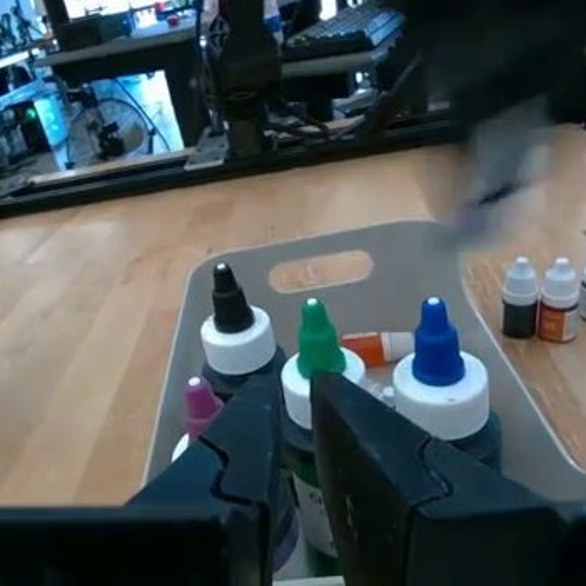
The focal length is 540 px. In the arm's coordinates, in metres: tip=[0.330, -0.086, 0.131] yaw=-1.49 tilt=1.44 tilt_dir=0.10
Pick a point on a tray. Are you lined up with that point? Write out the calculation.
Tray: pixel (374, 304)
Spot straight below the gripper: below the image
Error right in the image ~ 0.052 m
Error up in the image ~ 0.178 m
Image right, in the arm's axes = (cos(yaw), sin(yaw)) = (cos(-1.49), sin(-1.49)) = (0.081, -0.997)
Image up, in the arm's axes = (-sin(yaw), cos(yaw)) = (0.997, 0.081)
Move = error right * image right + error up * image up = 0.052 * (0.081, -0.997) + 0.178 * (0.997, 0.081) = (0.182, -0.037) m
New position = tip + move = (0.330, -0.086) + (0.182, -0.037) = (0.512, -0.123) m
Distance to move = sqrt(0.182**2 + (-0.037)**2) = 0.186 m
Lined up (within 0.02 m)? 0.186 >= 0.02, so no
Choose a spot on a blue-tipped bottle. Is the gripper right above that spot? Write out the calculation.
Blue-tipped bottle: pixel (441, 376)
Spot straight below the gripper: below the image
Error right in the image ~ 0.047 m
Error up in the image ~ 0.051 m
Image right, in the arm's axes = (cos(yaw), sin(yaw)) = (cos(-1.49), sin(-1.49)) = (0.081, -0.997)
Image up, in the arm's axes = (-sin(yaw), cos(yaw)) = (0.997, 0.081)
Move = error right * image right + error up * image up = 0.047 * (0.081, -0.997) + 0.051 * (0.997, 0.081) = (0.055, -0.043) m
New position = tip + move = (0.330, -0.086) + (0.055, -0.043) = (0.385, -0.129) m
Distance to move = sqrt(0.055**2 + (-0.043)**2) = 0.070 m
Lined up (within 0.02 m)? 0.070 >= 0.02, so no
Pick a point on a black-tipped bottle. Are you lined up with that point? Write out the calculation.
Black-tipped bottle: pixel (244, 354)
Spot straight below the gripper: below the image
Error right in the image ~ -0.016 m
Error up in the image ~ 0.086 m
Image right, in the arm's axes = (cos(yaw), sin(yaw)) = (cos(-1.49), sin(-1.49)) = (0.081, -0.997)
Image up, in the arm's axes = (-sin(yaw), cos(yaw)) = (0.997, 0.081)
Move = error right * image right + error up * image up = -0.016 * (0.081, -0.997) + 0.086 * (0.997, 0.081) = (0.084, 0.023) m
New position = tip + move = (0.330, -0.086) + (0.084, 0.023) = (0.414, -0.063) m
Distance to move = sqrt(0.084**2 + 0.023**2) = 0.087 m
Lined up (within 0.02 m)? 0.087 >= 0.02, so no
